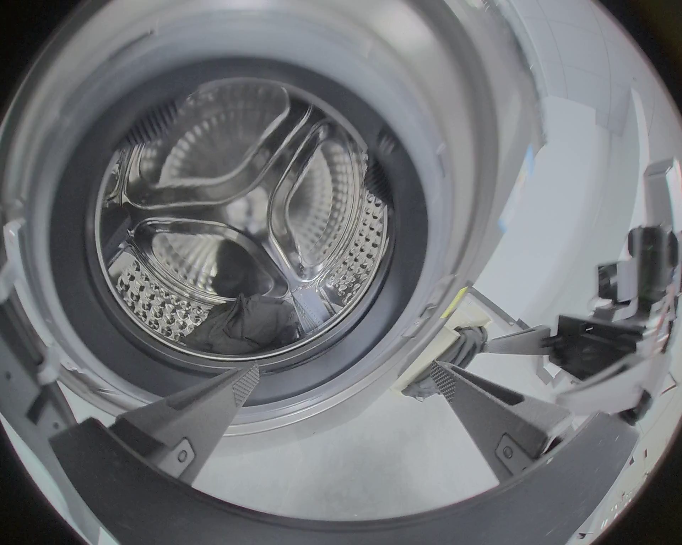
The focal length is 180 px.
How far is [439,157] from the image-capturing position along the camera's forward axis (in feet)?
0.320

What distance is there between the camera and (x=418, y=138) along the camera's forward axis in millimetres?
82

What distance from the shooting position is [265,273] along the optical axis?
16.88 inches

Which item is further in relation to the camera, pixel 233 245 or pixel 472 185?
pixel 233 245

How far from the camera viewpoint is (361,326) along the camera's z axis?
241 millimetres

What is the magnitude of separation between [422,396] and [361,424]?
0.703 feet

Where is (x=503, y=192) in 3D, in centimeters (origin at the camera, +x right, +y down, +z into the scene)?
(17.3, -8.4, 14.6)

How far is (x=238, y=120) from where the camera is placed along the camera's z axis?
0.226 m

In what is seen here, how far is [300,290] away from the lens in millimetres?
450

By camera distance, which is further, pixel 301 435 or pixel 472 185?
pixel 301 435

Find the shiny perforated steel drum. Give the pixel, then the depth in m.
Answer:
(233, 233), 0.332 m

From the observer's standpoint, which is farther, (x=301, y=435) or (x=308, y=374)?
(x=301, y=435)

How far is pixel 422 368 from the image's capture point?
0.496 m

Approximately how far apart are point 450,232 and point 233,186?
0.339 meters

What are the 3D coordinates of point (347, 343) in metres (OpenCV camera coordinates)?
(0.009, 0.099, 0.245)

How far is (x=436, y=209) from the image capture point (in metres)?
0.120

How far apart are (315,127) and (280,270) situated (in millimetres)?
315

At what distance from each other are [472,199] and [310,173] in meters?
0.301
